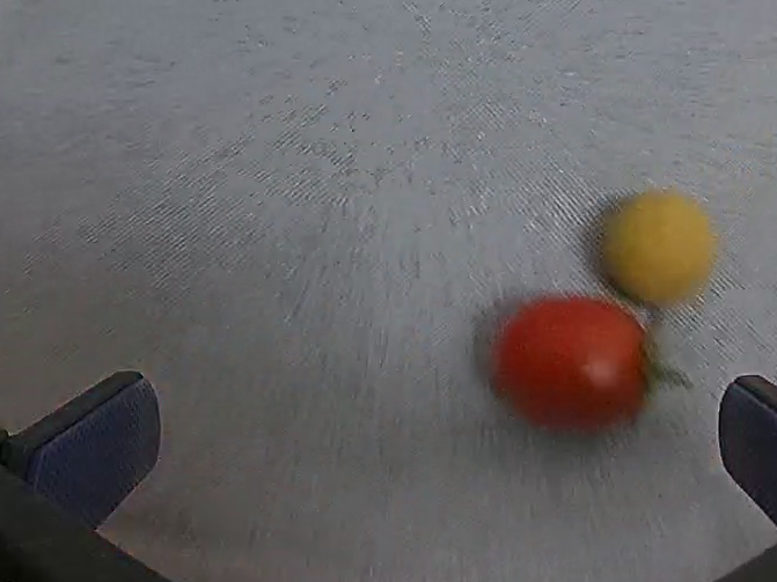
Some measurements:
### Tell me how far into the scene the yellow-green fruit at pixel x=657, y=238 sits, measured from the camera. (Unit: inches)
about 7.6 inches

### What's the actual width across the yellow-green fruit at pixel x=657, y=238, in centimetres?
about 2.7 centimetres

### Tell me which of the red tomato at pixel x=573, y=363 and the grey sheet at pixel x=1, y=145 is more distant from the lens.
the grey sheet

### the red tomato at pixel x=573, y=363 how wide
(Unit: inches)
about 1.3 inches

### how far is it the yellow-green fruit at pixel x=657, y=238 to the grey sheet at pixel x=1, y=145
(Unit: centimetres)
about 17.8 centimetres

